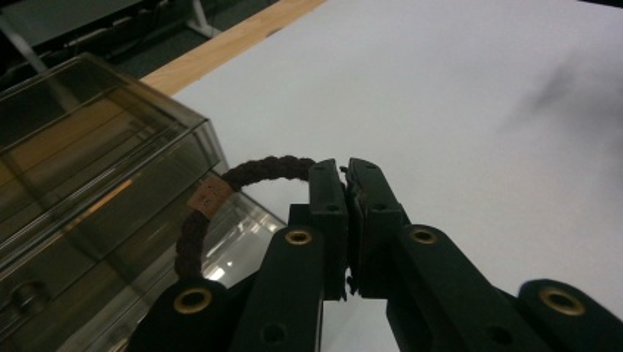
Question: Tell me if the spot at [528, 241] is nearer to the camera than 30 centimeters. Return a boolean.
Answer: True

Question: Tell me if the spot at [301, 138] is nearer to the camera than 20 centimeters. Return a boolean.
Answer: False

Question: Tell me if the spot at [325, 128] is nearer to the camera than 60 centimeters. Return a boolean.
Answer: True

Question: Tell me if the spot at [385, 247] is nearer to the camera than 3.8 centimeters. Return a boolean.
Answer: False

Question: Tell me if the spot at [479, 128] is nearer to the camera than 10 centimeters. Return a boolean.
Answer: False

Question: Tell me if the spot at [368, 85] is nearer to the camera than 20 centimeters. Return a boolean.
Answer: False

